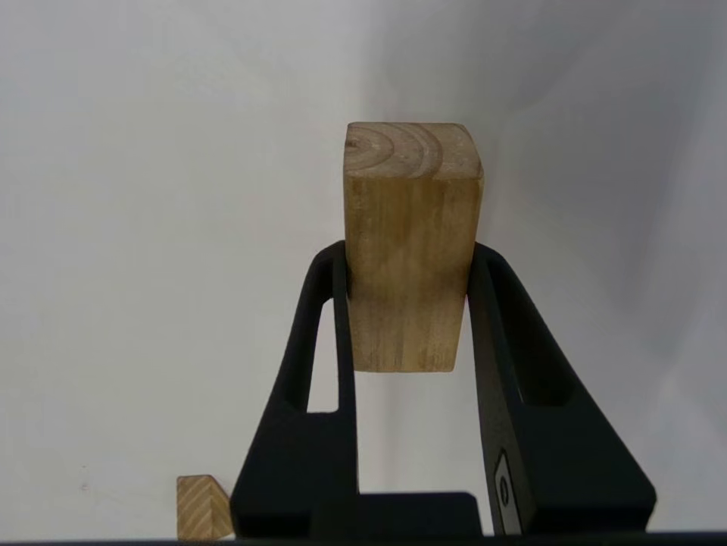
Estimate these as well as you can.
From the small triangular block at <203, 506> to the arched block at <410, 197> it is 24.9 cm.
End to end, the arched block at <410, 197> spans about 6.3 cm.
From the camera's viewpoint, the farther of the arched block at <410, 197> and the small triangular block at <203, 506> is the small triangular block.
A gripper closing on the arched block at <410, 197> needs an opening of about 2.9 cm.
